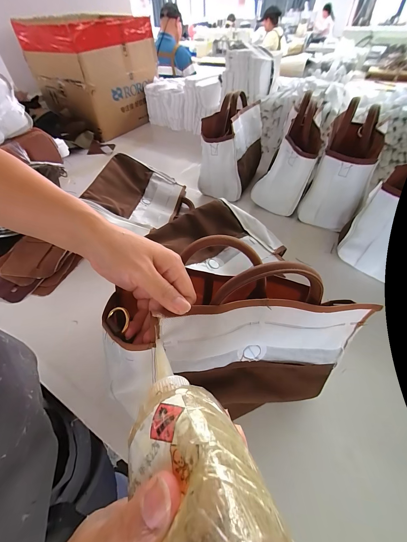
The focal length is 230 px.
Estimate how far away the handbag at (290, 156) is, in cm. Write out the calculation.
Opposite edges: (316, 101), (258, 206)
True size ≈ 30.0 cm
Apparent size = √((316 − 258)² + (206 − 101)²) = 120 px
Distance = focal length × true size / apparent size = 230 × 30.0 / 120 = 57.5 cm
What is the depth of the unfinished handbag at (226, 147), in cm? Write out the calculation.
Opposite edges: (235, 91), (229, 201)
True size ≈ 32.0 cm
Apparent size = √((235 − 229)² + (201 − 91)²) = 110 px
Distance = focal length × true size / apparent size = 230 × 32.0 / 110 = 66.9 cm
